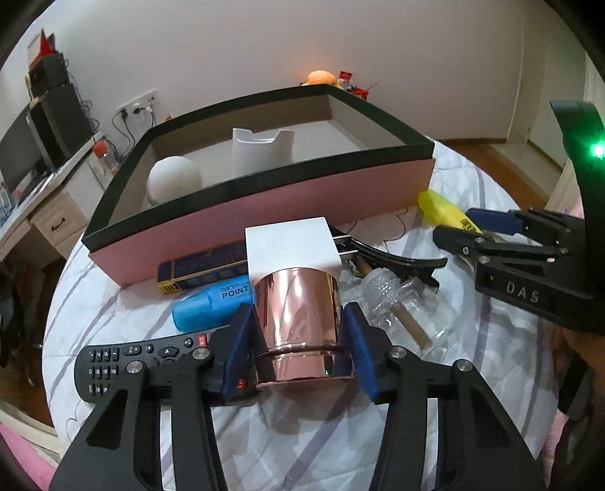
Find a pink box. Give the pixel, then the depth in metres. <265, 215>, 0.153 metres
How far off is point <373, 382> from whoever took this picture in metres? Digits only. 0.064
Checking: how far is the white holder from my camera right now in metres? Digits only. 0.169
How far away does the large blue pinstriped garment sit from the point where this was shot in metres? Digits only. not in the image
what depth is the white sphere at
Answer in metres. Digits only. 0.136
